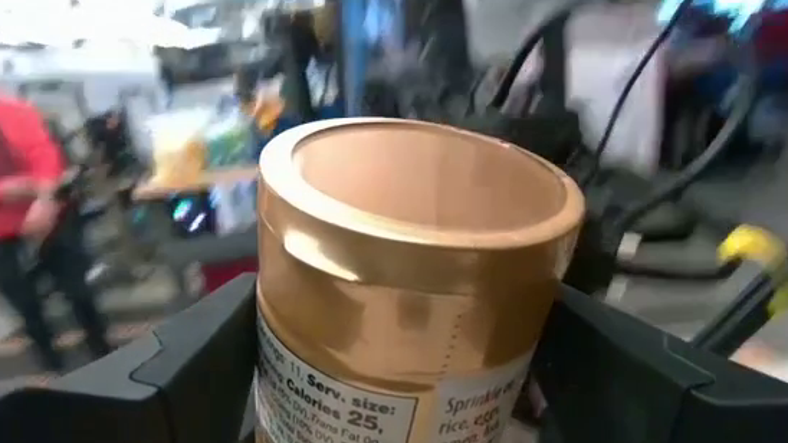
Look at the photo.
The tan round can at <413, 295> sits 4.5 centimetres from the gripper's fingertips.
